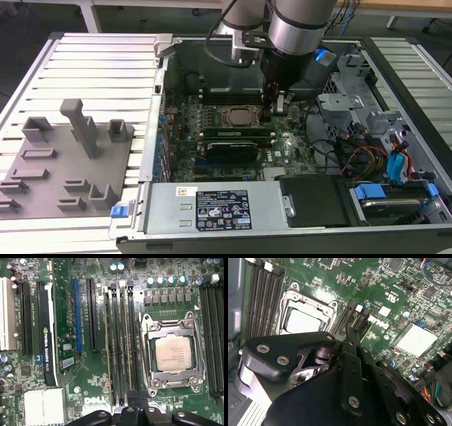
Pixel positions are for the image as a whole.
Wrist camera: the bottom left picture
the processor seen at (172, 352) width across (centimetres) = 4
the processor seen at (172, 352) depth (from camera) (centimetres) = 21
